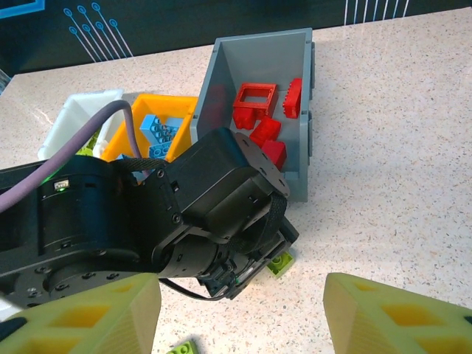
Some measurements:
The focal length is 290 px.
Question: In which direction and by how much should the end effector translate sideways to align with the red lego brick at (290, 105)? Tell me briefly.
Answer: About 8.4 centimeters right.

Question: For the next grasp on the green lego at (281, 263), shift left or shift right? Tell me briefly.
Answer: I'd say right.

Question: How far does the TCP still need to travel forward to reach the level of the red lego brick at (290, 105)? Tell me briefly.
Answer: About 40.7 centimeters, forward only.

